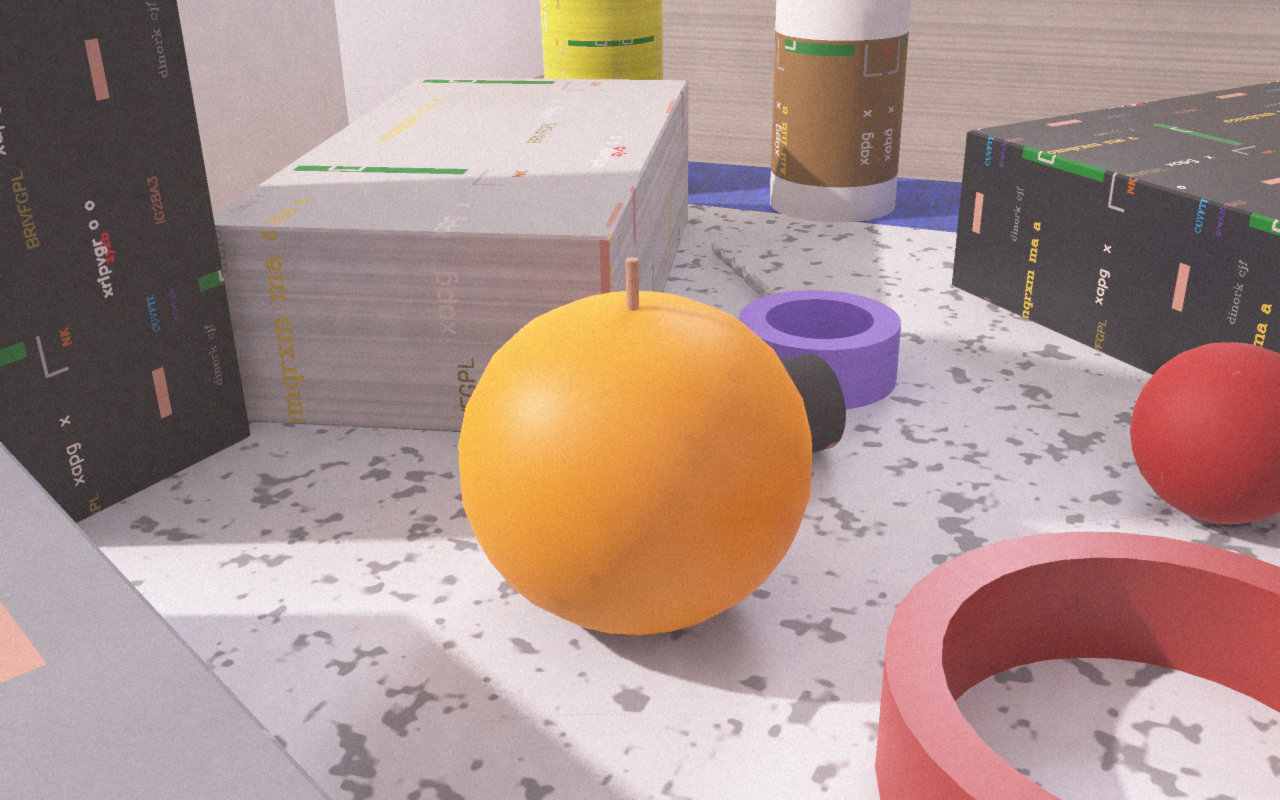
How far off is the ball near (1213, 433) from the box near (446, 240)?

Approximately 19.0 cm.

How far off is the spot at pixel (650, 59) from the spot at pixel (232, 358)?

Approximately 26.8 cm.

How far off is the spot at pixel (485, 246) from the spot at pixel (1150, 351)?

Approximately 20.2 cm.

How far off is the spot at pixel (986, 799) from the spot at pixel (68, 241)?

Approximately 23.0 cm.

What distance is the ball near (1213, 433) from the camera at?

Approximately 27.3 cm.

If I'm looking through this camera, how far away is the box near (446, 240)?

Approximately 32.0 cm.

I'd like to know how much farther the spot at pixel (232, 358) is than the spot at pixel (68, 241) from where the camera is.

Approximately 4.8 cm.

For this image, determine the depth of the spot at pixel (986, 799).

Approximately 18.2 cm.

